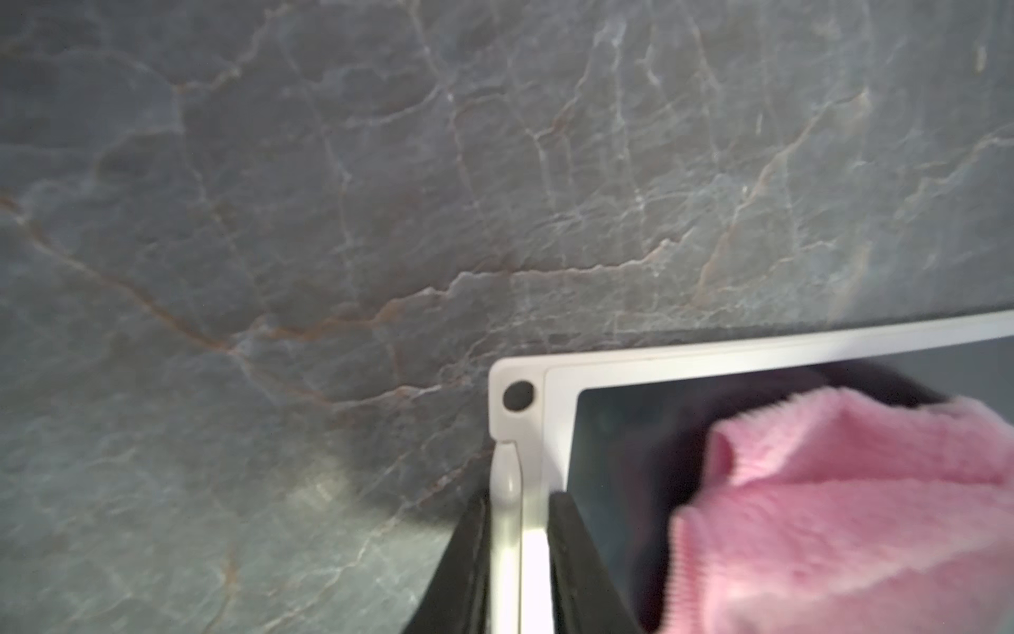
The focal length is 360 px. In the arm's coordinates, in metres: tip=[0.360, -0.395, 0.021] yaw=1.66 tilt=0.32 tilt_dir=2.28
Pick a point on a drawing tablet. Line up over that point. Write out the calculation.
Drawing tablet: pixel (556, 433)
Going straight down, the gripper lands at: (508, 513)
Gap right in the image ≈ 0.012 m
Gap up in the image ≈ 0.022 m
Image right, in the arm's axes = (cos(yaw), sin(yaw)) = (cos(1.66), sin(1.66)) = (-0.089, 0.996)
Image up, in the arm's axes = (-sin(yaw), cos(yaw)) = (-0.996, -0.089)
Move = gap right * image right + gap up * image up = 0.012 * (-0.089, 0.996) + 0.022 * (-0.996, -0.089) = (-0.023, 0.010) m
Target = tip + move = (0.360, -0.395) + (-0.023, 0.010) = (0.337, -0.385) m
Distance to move = sqrt((-0.023)^2 + 0.010^2) = 0.025 m
Lined up before the move (within 0.02 m)? 0.025 >= 0.02, so no
